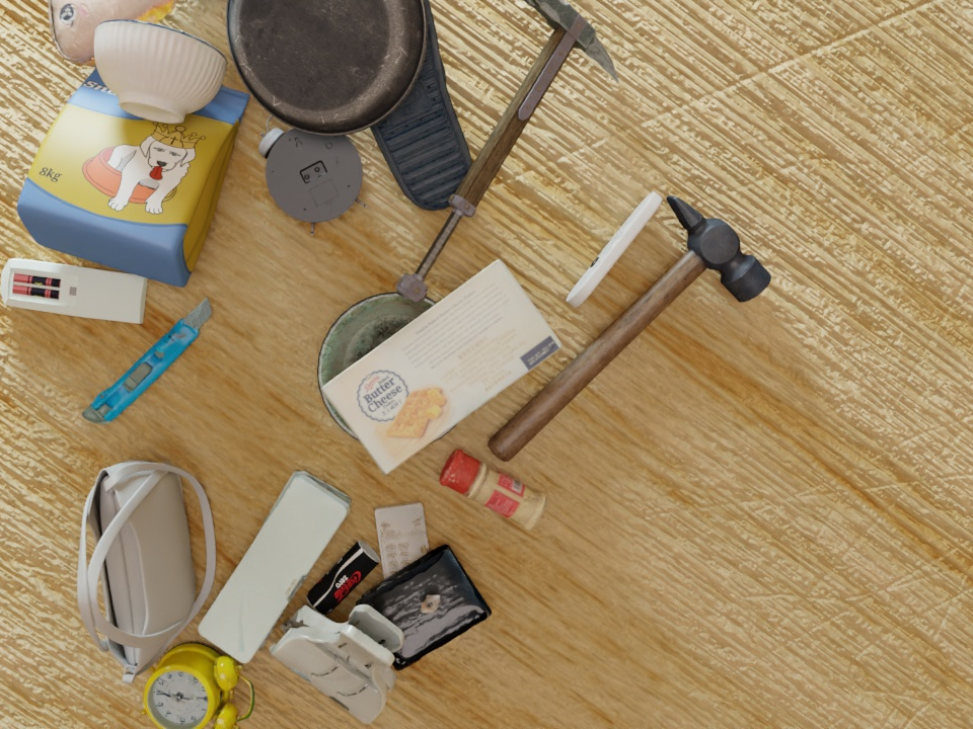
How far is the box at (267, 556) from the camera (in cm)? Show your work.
Endpoints: (328, 483), (222, 652)
True size ≈ 20.3 cm
Size in pixels = sqrt((328 - 222)^2 + (652 - 483)^2) = 199 px
Focal length ≈ 930 px
Distance from the camera = focal length * true size / size in pixels = 930 * 20.3 / 199 = 94.9 cm
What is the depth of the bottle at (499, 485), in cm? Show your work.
Endpoints: (444, 464), (541, 515)
True size ≈ 11.1 cm
Size in pixels = sqrt((541 - 444)^2 + (515 - 464)^2) = 110 px
Distance from the camera = focal length * true size / size in pixels = 930 * 11.1 / 110 = 93.8 cm
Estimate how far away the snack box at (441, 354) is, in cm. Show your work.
Endpoints: (352, 433), (532, 301)
True size ≈ 21.2 cm
Size in pixels = sqrt((532 - 352)^2 + (433 - 301)^2) = 223 px
Distance from the camera = focal length * true size / size in pixels = 930 * 21.2 / 223 = 88.4 cm
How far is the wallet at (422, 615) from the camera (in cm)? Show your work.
Endpoints: (393, 666), (488, 606)
True size ≈ 11.4 cm
Size in pixels = sqrt((488 - 393)^2 + (666 - 606)^2) = 112 px
Distance from the camera = focal length * true size / size in pixels = 930 * 11.4 / 112 = 94.7 cm
